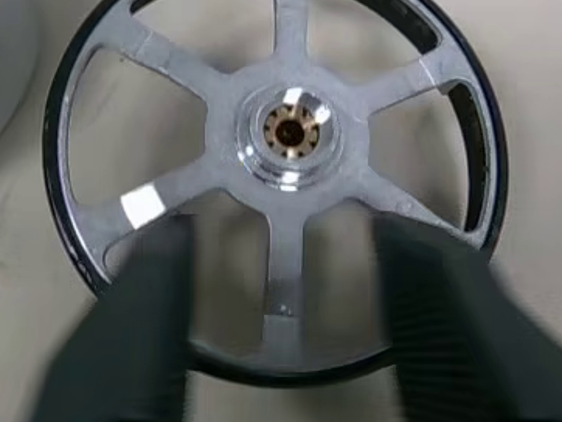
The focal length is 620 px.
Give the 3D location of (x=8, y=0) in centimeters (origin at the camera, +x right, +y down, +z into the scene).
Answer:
(-6.2, -4.8, 12.9)

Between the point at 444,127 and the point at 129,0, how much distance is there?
7.3cm

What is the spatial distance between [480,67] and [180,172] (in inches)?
2.30

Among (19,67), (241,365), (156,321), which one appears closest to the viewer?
(156,321)

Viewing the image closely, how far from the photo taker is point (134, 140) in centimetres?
13.6

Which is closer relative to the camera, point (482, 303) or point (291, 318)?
point (482, 303)

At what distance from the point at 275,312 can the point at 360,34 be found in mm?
76

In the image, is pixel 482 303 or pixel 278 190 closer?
pixel 482 303

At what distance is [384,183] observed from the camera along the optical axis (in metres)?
0.107

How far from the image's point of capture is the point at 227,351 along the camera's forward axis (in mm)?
112

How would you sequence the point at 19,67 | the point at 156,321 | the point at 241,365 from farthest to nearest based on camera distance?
the point at 19,67
the point at 241,365
the point at 156,321

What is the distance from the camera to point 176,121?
136mm

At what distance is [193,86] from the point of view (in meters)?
0.105

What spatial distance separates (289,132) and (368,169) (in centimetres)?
1.5

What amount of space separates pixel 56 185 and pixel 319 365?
52 millimetres

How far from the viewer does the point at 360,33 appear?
14.5 centimetres

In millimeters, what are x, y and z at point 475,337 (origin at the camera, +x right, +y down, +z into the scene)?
(21, 14, 70)

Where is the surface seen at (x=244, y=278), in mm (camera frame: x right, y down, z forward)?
(-7, 14, 122)

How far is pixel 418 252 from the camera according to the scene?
8.4 centimetres

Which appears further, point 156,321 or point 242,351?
point 242,351

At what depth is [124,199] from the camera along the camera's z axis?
0.099 m

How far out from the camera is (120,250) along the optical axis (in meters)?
0.101
